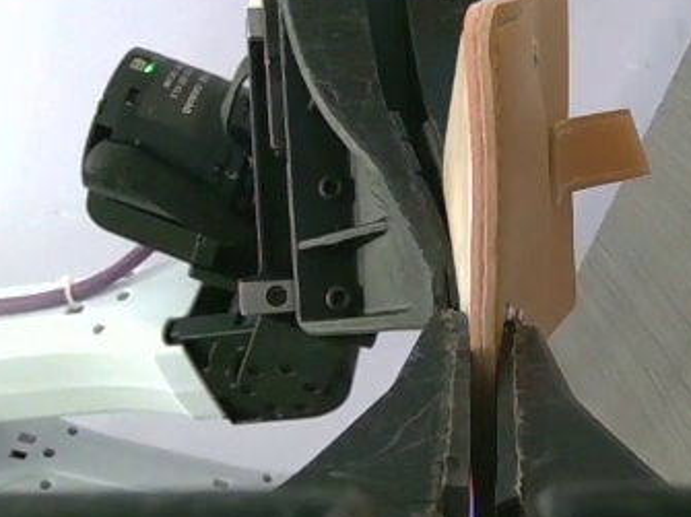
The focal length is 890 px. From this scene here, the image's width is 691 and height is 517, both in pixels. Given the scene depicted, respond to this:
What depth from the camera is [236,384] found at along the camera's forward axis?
0.378m

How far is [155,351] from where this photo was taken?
38.1 cm

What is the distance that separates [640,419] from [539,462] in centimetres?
46.6

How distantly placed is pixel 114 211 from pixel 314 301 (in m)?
0.121

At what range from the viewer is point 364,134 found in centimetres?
20.9

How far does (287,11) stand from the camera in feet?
0.782

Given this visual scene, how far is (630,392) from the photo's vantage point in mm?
538

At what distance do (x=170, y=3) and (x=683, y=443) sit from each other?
50.7cm

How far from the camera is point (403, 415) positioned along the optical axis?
0.324ft

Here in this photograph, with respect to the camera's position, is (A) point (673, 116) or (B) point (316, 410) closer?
(B) point (316, 410)

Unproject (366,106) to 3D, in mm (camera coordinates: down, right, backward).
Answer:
(-37, 6, -219)

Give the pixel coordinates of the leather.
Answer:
(512, 192)

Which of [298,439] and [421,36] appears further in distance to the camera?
[298,439]

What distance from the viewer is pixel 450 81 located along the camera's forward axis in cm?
22.9

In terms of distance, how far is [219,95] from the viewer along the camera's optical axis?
1.056ft

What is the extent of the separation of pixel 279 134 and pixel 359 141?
0.052 m

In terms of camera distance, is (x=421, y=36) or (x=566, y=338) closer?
(x=421, y=36)

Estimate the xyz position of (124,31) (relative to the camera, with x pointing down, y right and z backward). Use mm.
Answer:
(-177, -167, -730)
